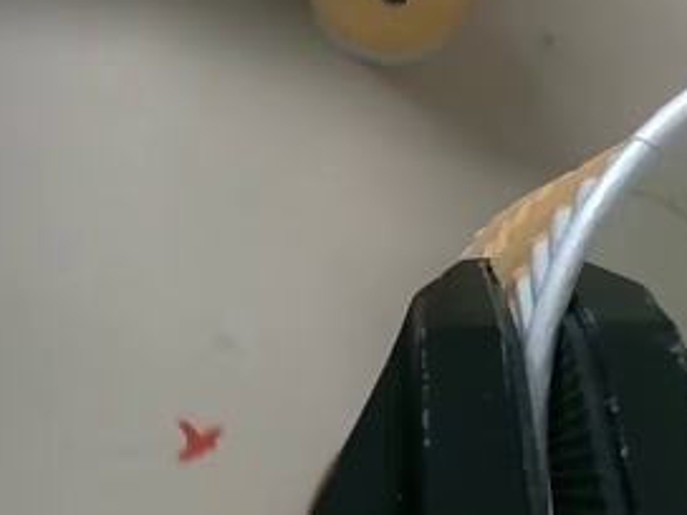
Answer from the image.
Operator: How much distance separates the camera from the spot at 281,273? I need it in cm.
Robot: 30.7
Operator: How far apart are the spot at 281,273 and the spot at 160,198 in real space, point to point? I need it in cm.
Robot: 4.4
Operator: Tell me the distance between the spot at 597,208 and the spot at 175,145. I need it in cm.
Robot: 25.1
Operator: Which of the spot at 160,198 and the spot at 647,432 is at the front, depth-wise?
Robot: spot at 647,432
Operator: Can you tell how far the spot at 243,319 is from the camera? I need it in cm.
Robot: 29.9
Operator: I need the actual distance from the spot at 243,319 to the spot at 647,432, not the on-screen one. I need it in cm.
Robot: 23.8
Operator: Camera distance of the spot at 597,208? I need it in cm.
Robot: 8.0
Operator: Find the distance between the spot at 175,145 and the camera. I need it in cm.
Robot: 31.8
